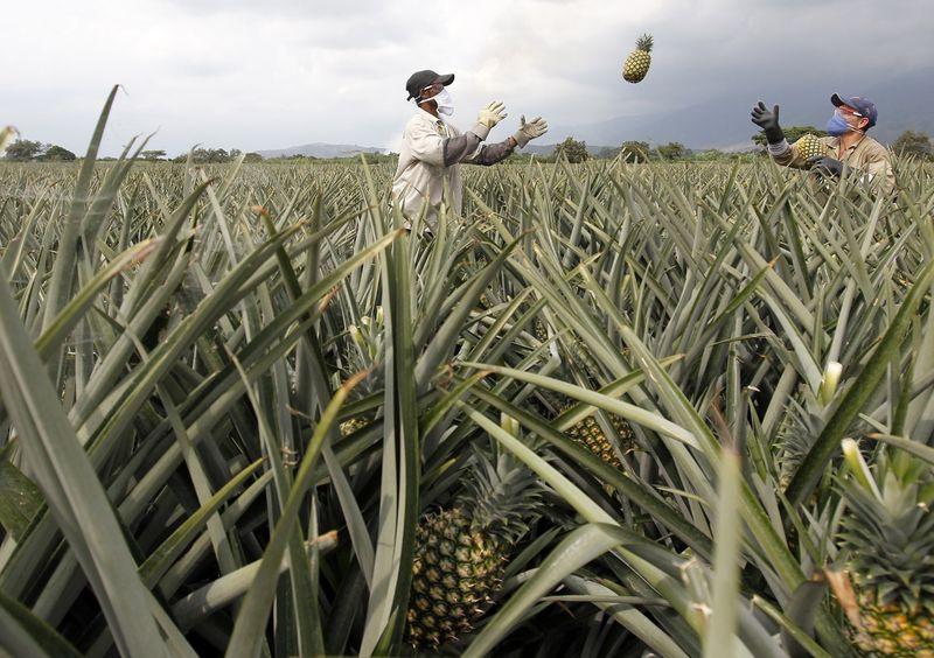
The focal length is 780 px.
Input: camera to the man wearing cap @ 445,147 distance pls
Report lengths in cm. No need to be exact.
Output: 406 cm
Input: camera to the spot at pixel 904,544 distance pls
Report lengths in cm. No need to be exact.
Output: 97 cm
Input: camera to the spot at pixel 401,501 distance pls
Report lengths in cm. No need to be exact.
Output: 104 cm
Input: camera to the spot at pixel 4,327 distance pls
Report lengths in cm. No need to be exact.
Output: 76 cm
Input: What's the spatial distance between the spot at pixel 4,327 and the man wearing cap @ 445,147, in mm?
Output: 3443 mm
